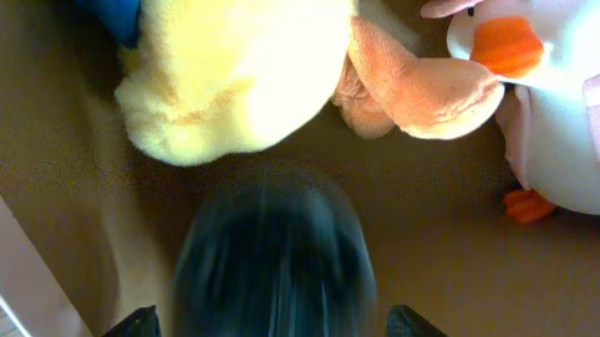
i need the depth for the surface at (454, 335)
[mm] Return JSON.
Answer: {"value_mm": 127}
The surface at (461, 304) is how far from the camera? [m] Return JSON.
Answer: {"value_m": 0.138}
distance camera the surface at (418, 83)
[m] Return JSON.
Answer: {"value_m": 0.101}
